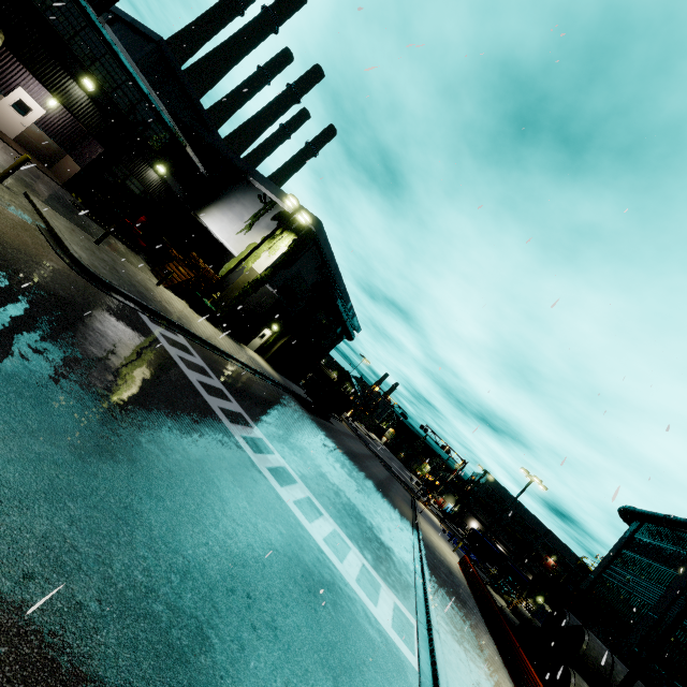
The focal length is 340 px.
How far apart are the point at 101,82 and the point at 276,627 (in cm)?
2684

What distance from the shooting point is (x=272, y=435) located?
15.0 m

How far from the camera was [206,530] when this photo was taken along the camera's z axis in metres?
6.21

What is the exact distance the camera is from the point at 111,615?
12.3ft

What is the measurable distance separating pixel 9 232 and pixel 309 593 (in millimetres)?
12322

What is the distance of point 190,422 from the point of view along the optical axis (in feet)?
30.6

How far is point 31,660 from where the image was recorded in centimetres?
294

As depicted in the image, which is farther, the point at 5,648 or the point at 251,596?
the point at 251,596

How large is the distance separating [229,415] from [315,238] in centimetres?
1762

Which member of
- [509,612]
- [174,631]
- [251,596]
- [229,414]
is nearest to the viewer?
[174,631]

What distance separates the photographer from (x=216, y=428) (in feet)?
34.2

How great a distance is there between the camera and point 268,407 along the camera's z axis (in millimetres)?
19062

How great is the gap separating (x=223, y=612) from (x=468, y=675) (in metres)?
9.49

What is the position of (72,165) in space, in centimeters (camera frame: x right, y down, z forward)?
(-1690, -1108, 2142)

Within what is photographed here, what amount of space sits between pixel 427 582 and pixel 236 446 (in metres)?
11.1

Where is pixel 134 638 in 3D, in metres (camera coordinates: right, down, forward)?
(-2.29, 3.23, 3.76)

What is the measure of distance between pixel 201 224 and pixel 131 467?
31.8 metres

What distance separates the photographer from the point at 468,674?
10.2 meters

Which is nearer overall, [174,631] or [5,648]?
[5,648]

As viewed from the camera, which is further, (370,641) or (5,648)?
(370,641)

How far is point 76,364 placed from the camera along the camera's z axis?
23.3 ft

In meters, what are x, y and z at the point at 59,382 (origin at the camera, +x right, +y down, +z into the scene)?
(-5.12, 0.71, 6.19)

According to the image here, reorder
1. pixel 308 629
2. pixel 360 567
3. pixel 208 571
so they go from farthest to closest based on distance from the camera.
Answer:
pixel 360 567
pixel 308 629
pixel 208 571
